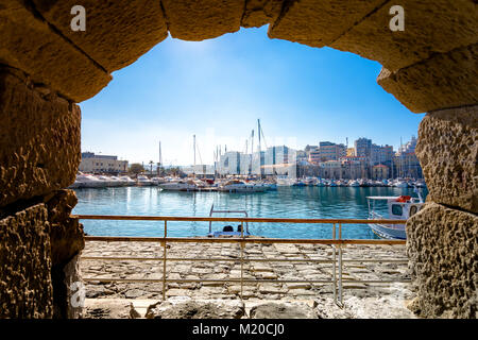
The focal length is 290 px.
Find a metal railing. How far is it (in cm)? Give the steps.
Position in the image: (246, 240)
Opposite edges: (87, 240), (403, 259)
Span in pixels = √((403 - 87)² + (259 - 240)²) = 317 px
True span ≈ 393.4 cm
Distance = focal length × true span / span in pixels = 290 × 393.4 / 317 = 359.9 cm
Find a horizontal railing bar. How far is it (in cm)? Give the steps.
Position in the image: (223, 218)
Opposite edges: (73, 215), (405, 221)
Span in pixels = √((405 - 73)² + (221 - 215)²) = 332 px
True span ≈ 411.7 cm
Distance = focal length × true span / span in pixels = 290 × 411.7 / 332 = 359.6 cm
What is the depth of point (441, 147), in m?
2.740
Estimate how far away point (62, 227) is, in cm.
275.8
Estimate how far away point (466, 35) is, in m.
2.517
